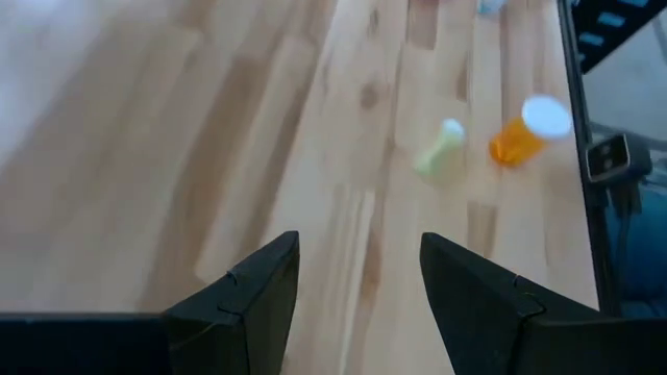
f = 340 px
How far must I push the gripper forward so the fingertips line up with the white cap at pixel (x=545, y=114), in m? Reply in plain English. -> The remaining forward travel before the fingers are even with the white cap at pixel (x=545, y=114) is 0.218 m.
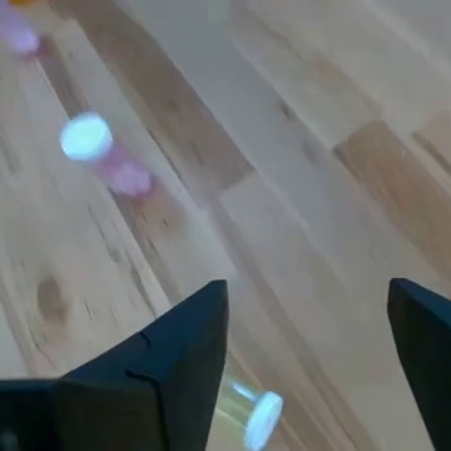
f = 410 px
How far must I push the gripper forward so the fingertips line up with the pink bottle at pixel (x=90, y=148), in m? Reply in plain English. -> The remaining forward travel before the fingers are even with the pink bottle at pixel (x=90, y=148) is 0.118 m.
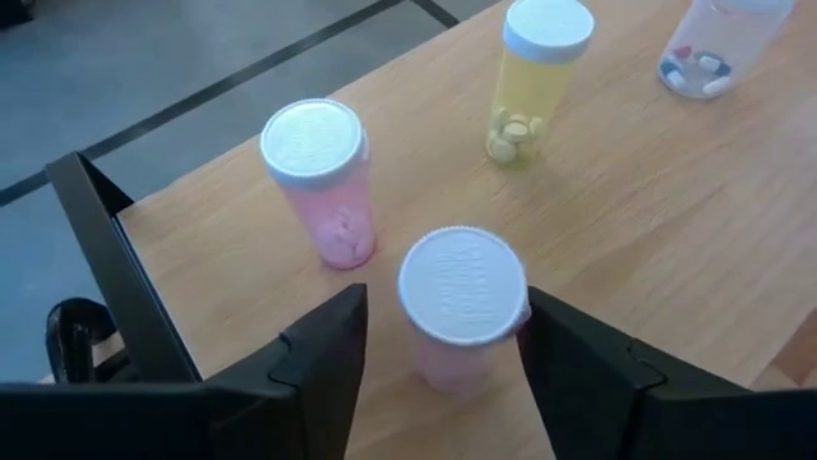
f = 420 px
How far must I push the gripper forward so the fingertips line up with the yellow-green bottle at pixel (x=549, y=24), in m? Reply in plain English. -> The remaining forward travel before the fingers are even with the yellow-green bottle at pixel (x=549, y=24) is 0.040 m.
